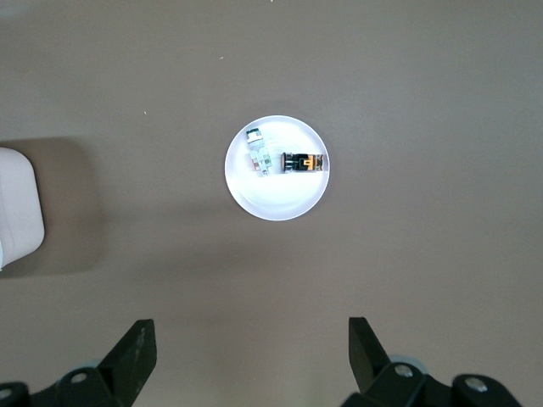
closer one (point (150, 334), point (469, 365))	Point (150, 334)
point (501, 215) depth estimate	60.1 cm
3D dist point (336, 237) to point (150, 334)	49.8 cm
